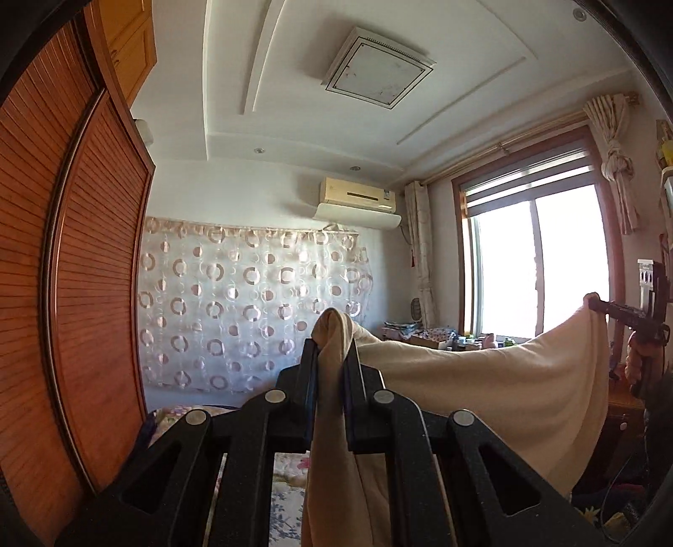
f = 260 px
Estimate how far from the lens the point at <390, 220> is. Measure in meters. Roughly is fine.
approx. 2.44m
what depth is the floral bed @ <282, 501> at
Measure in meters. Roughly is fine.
approx. 0.44m
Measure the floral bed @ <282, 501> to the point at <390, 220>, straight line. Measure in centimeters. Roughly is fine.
approx. 239cm
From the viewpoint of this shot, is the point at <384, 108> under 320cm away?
yes
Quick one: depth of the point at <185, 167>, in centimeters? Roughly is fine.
approx. 193cm
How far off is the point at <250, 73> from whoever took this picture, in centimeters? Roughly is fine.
approx. 117cm
